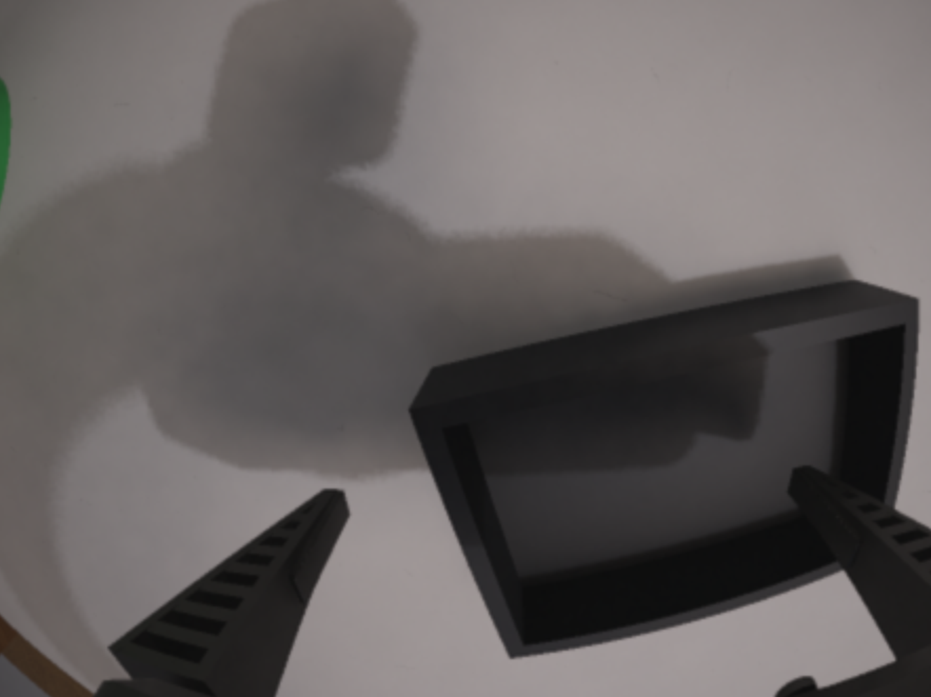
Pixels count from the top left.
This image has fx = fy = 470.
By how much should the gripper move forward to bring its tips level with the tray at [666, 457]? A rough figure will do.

2 cm

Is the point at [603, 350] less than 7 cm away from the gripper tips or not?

yes

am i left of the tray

yes

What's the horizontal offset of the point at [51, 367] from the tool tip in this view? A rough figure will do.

20 cm left

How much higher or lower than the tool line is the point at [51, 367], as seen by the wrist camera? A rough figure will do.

3 cm up

